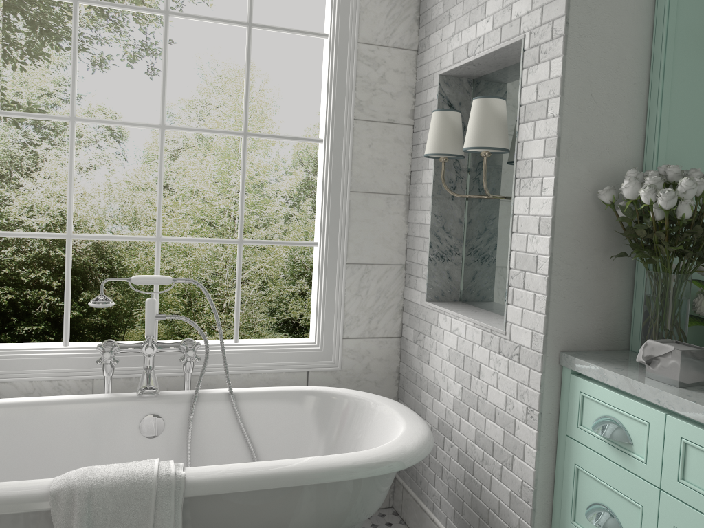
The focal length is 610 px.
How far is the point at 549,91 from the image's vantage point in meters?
2.08

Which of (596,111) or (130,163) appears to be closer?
(596,111)

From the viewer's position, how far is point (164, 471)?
181 centimetres

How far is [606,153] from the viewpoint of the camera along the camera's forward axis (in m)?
2.10

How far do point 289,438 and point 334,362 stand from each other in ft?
1.65

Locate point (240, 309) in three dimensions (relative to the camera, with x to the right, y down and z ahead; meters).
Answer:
(-1.47, 0.94, 8.06)

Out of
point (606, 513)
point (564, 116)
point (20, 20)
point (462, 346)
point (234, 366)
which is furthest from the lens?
point (20, 20)

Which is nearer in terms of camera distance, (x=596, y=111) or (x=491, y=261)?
(x=596, y=111)

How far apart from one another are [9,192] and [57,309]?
1.48 metres

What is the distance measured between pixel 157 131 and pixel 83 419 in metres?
5.68

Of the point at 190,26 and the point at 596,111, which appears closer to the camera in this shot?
the point at 596,111

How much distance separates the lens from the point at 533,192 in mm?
2153

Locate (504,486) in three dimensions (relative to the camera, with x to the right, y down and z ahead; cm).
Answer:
(57, 92, 226)

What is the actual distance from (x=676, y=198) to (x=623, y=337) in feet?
2.06

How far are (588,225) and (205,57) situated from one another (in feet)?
21.7

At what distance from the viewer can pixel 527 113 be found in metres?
2.20

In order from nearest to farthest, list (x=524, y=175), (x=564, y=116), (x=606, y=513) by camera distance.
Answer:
(x=606, y=513) → (x=564, y=116) → (x=524, y=175)

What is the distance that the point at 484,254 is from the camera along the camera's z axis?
2.81 m

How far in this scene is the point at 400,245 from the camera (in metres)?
3.19

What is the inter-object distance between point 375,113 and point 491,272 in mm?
1010

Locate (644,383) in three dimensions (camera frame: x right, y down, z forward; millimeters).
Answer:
(832, 414, 1732)

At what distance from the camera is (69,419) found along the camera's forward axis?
2.47 m

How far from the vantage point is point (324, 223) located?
3.05 metres
